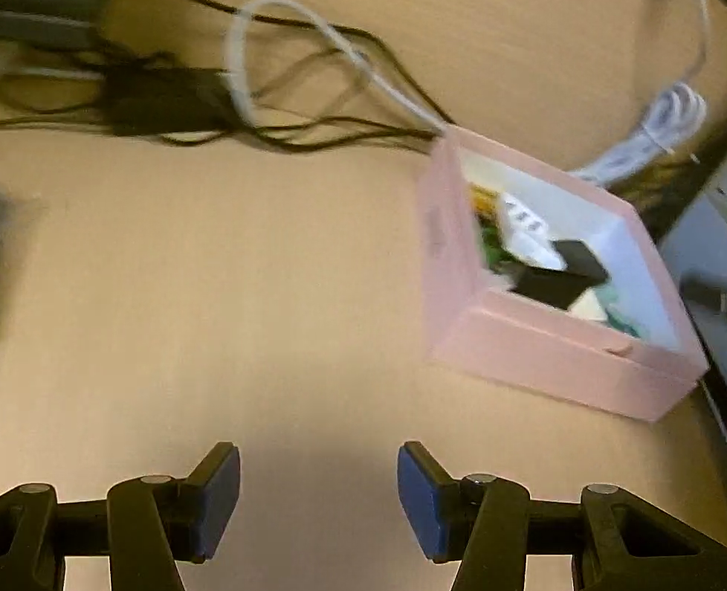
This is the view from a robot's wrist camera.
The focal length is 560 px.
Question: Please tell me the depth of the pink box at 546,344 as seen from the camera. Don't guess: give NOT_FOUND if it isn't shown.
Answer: 12.4 inches

